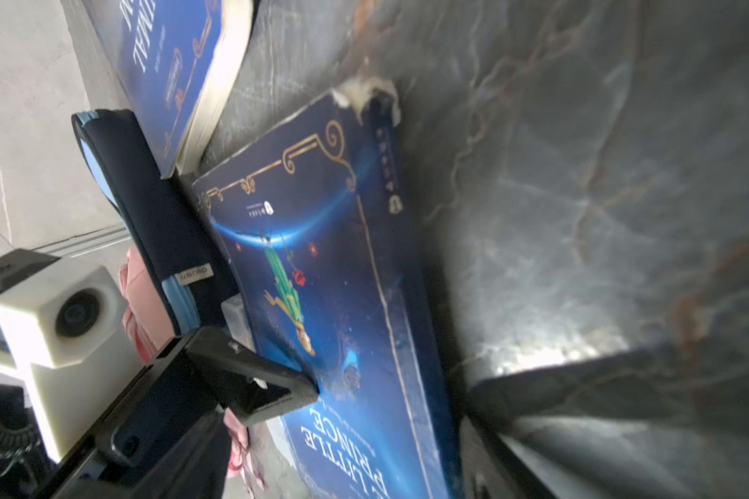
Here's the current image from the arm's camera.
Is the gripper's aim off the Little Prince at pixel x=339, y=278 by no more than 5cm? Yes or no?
Yes.

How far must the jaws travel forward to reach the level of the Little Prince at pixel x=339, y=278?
2.7cm.

